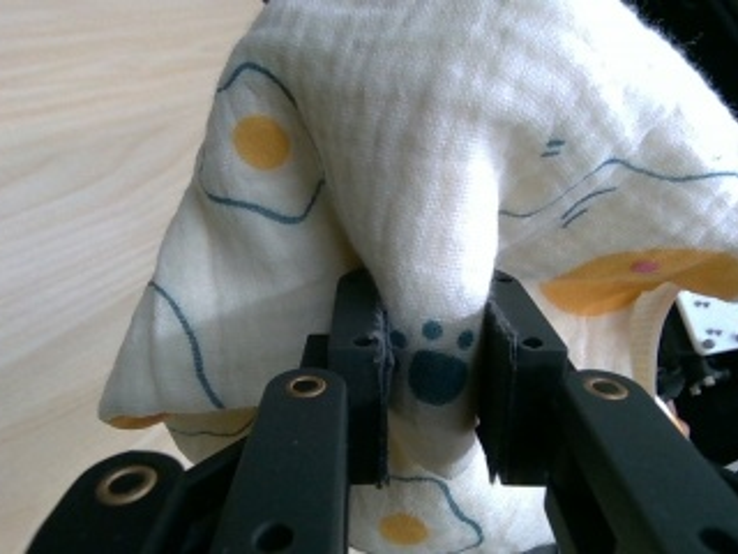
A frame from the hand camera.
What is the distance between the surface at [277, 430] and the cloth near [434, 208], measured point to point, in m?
0.043 m
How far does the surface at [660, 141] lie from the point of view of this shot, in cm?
8.5 cm
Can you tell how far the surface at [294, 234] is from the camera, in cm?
9.8 cm
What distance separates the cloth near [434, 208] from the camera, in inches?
3.3 in
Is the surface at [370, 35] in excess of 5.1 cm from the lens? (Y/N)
Y
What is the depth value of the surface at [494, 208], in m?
0.087 m
